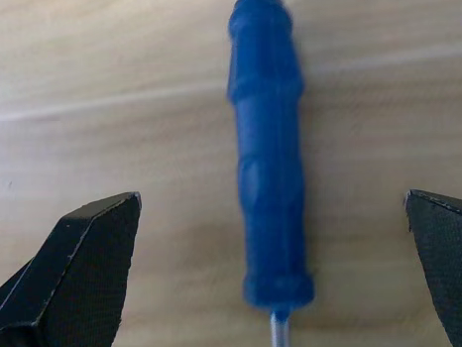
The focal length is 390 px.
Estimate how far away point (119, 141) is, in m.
0.133
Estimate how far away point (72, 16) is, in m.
0.151
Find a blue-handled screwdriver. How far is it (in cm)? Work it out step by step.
Position in the image: (265, 159)
Edge pixels: (239, 200), (303, 196)
Size in the image = sqrt((303 - 239)^2 + (200 - 196)^2) = 64 px
Real size ≈ 1.7 cm
Distance from the camera = focal length * real size / size in the image = 390 * 1.7 / 64 = 10.4 cm
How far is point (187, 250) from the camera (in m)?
0.115
